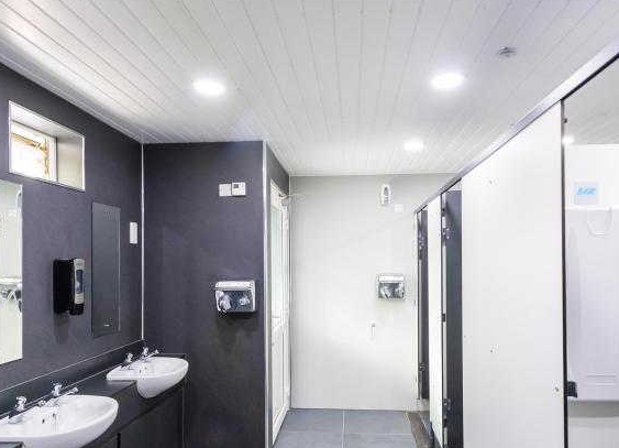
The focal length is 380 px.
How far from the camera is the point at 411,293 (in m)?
4.38

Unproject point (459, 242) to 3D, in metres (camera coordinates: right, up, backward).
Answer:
(1.16, -0.16, -2.85)

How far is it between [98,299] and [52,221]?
64cm

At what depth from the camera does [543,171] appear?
1.35 meters

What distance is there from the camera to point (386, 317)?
4.38 metres

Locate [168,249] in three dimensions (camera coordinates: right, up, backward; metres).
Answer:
(-1.19, -0.24, -3.32)

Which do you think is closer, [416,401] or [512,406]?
[512,406]

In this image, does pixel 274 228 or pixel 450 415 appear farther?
pixel 274 228

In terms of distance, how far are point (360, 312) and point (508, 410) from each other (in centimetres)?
286

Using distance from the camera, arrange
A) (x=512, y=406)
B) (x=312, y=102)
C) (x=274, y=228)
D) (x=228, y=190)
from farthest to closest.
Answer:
(x=274, y=228), (x=228, y=190), (x=312, y=102), (x=512, y=406)

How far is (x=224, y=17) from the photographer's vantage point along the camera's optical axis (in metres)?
1.64

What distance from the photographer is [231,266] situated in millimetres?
3251

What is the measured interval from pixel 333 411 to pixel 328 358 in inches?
23.8

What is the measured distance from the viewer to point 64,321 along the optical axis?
2.41 metres

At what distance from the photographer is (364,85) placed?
2240 mm

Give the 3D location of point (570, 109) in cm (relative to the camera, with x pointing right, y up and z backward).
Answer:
(170, 73, -244)

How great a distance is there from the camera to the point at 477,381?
204 cm

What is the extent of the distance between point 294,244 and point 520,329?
3.28 metres

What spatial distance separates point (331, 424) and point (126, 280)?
2.53m

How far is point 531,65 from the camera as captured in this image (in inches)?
77.0

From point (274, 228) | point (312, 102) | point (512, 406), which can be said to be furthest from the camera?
point (274, 228)

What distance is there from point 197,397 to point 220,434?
0.36 meters

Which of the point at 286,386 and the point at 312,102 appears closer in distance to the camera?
the point at 312,102
